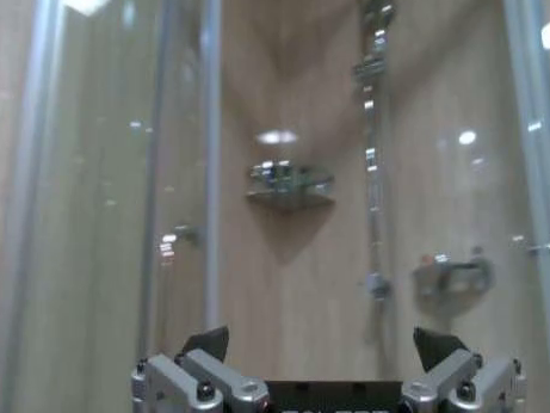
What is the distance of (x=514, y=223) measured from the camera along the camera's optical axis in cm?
99.6

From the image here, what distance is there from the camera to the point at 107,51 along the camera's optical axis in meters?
0.944

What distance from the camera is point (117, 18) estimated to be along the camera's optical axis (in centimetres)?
97.7

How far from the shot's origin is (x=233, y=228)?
1.213 metres

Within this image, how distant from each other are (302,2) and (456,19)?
619mm

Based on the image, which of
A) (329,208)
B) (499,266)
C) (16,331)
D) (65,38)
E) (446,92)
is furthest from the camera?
(329,208)

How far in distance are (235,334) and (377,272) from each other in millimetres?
455

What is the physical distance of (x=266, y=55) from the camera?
148.9 cm

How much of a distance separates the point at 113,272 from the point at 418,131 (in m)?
0.918

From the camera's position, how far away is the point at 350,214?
4.202ft

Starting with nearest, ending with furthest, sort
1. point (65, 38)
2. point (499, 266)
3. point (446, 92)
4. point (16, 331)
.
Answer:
point (16, 331) < point (65, 38) < point (499, 266) < point (446, 92)

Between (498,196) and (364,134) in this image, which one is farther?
(364,134)

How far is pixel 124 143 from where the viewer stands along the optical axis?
37.21 inches

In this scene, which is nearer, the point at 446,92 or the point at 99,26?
the point at 99,26

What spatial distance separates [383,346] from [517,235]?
1.439 feet

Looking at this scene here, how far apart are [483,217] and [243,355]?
76.0cm

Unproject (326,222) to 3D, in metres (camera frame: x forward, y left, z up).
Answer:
(1.328, -0.177, -0.040)

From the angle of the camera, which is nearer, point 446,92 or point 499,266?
point 499,266

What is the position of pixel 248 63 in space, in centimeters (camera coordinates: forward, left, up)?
(138.2, 9.2, 38.1)

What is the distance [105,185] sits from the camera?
896mm

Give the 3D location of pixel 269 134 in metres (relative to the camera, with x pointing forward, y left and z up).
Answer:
(1.435, 0.021, 0.202)

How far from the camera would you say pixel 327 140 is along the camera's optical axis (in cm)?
138.0

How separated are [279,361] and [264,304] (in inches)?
6.36
